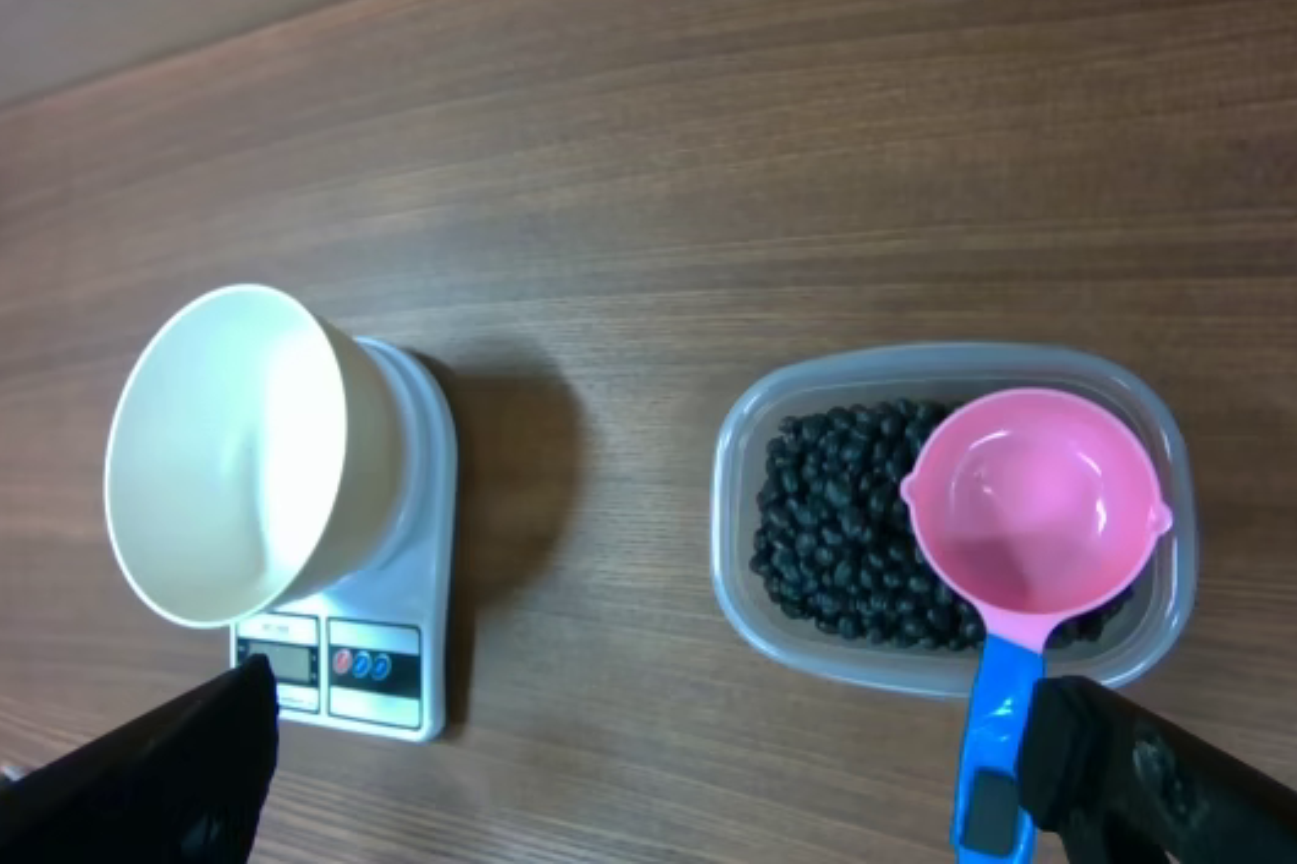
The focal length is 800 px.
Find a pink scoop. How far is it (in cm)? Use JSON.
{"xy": [1031, 485], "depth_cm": 27.7}
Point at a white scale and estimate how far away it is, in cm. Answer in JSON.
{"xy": [353, 642], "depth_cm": 43.4}
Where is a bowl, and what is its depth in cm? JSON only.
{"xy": [945, 373], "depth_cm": 28.8}
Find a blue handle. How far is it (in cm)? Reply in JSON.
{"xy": [982, 757], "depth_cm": 25.3}
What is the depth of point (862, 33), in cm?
39.4
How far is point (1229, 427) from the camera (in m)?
0.308
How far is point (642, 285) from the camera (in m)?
0.421
